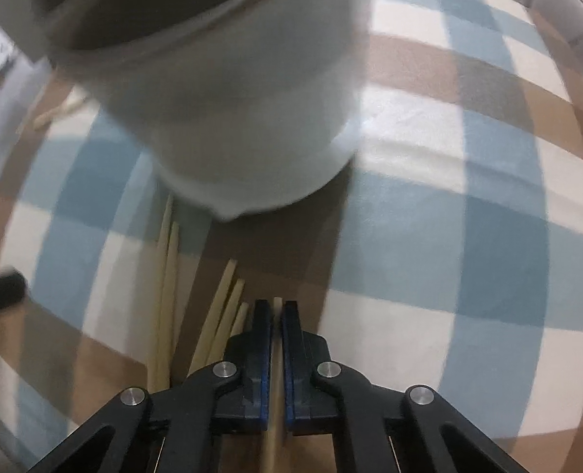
Prompt: Quick one: how much further out is the spot at 266,294 than the spot at 305,39? (Unit: m)
Response: Approx. 0.073 m

Prompt: What depth would a depth sensor at the camera report for the spot at 285,243? (Unit: m)
Response: Approx. 0.140 m

Prompt: How far does the camera sit from the spot at 386,321? (Unit: m)
Response: Approx. 0.127 m

Prompt: How far from the spot at 524,291 is the spot at 319,208? (Unit: m)
Response: Approx. 0.121 m

Prompt: So how far away from us is the spot at 524,291 in this picture? (Unit: m)
Response: Approx. 0.122 m

Prompt: What's the distance to the spot at 319,208 from the camera position? (Unit: m)
Response: Approx. 0.144 m

